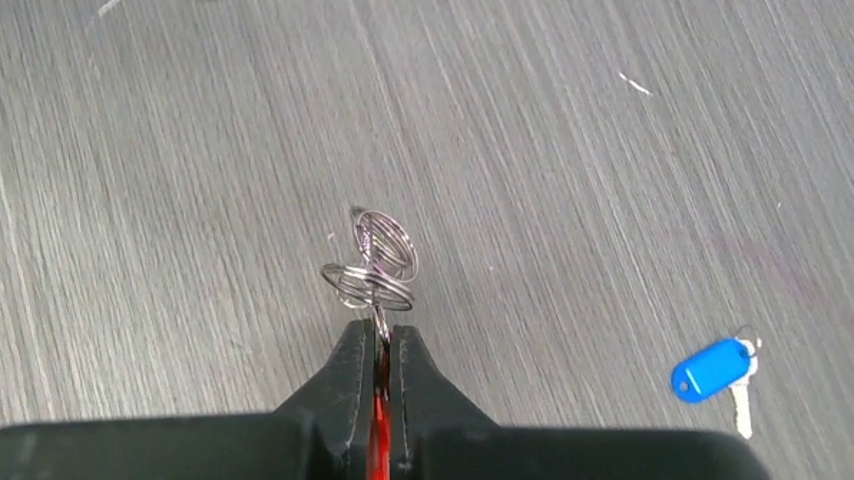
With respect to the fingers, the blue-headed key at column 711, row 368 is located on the right.
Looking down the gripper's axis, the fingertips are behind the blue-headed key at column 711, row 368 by 7.0 cm.
